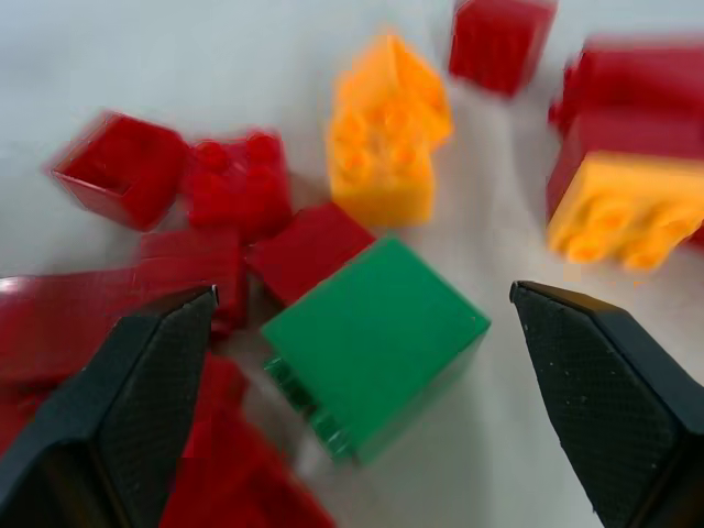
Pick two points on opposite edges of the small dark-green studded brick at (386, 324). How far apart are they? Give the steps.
Actual span ~ 4.5 cm
Endpoints: (298, 412), (437, 275)
Span in pixels = sqrt((437 - 298)**2 + (412 - 275)**2) = 195 px
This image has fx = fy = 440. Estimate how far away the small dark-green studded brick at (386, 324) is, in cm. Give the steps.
Depth = focal length * actual span / span in pixels = 440 * 4.5 / 195 = 10.2 cm
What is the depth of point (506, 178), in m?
0.157
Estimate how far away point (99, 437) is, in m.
0.056
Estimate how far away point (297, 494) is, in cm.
9.6
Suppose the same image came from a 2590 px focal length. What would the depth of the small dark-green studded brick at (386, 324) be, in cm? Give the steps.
Depth = focal length * actual span / span in pixels = 2590 * 4.5 / 195 = 59.8 cm
